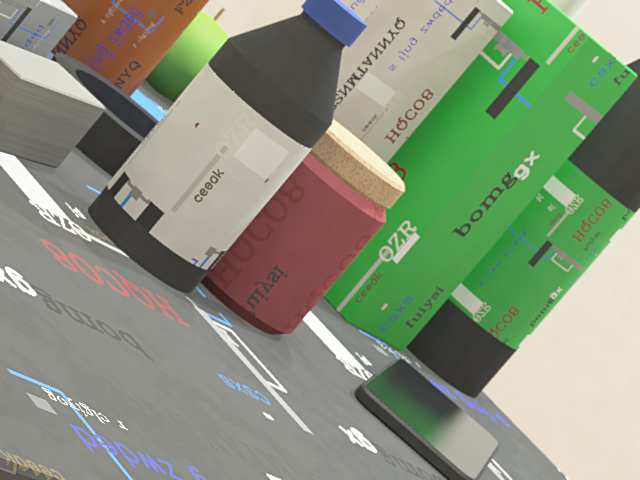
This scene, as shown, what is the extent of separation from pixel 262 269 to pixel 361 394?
91mm

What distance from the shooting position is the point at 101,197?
113.7cm

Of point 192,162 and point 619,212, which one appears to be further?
point 619,212

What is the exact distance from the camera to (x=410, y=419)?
1.228m

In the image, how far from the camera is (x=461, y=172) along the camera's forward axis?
1.375 m

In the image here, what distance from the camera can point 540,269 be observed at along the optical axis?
1.447 m

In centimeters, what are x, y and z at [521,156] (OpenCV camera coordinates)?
(11.6, -4.8, 138.6)

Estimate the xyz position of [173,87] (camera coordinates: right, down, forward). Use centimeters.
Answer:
(-9.7, -10.1, 159.8)

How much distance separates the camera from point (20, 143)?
44.15 inches

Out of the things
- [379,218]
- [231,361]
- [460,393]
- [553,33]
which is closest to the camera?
[231,361]

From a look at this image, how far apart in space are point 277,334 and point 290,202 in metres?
0.074

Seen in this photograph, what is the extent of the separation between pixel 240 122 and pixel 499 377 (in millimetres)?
3685

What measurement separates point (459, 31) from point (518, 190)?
0.350 feet

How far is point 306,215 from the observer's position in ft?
3.835

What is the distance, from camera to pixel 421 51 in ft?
4.431

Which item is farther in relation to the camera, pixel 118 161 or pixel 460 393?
pixel 460 393

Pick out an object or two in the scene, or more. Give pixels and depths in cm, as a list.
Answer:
- bottle [227,144]: 111.0 cm

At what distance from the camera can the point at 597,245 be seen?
1.457m
